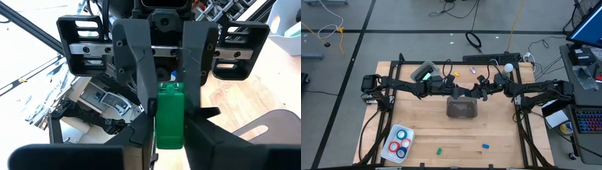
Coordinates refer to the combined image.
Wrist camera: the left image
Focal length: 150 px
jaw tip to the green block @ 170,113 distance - 2.1 cm
